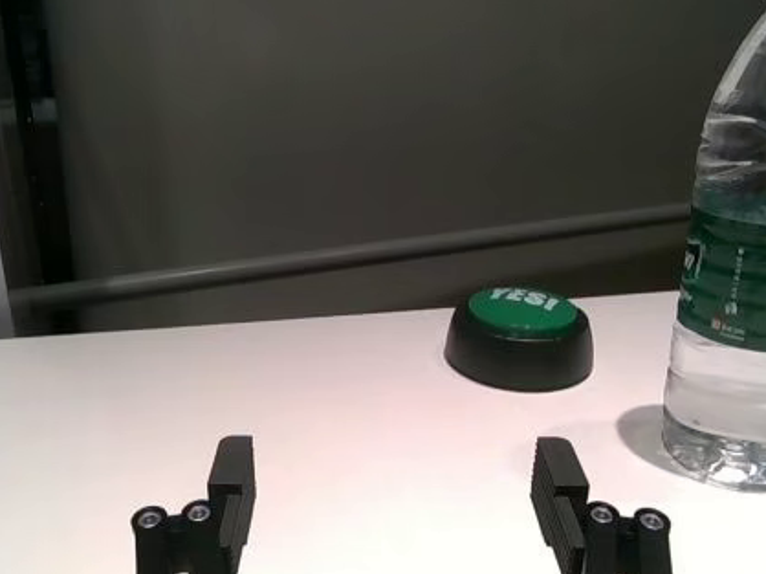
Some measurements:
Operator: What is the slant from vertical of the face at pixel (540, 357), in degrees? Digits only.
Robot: 9
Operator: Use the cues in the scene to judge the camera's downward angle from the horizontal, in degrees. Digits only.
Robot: 21
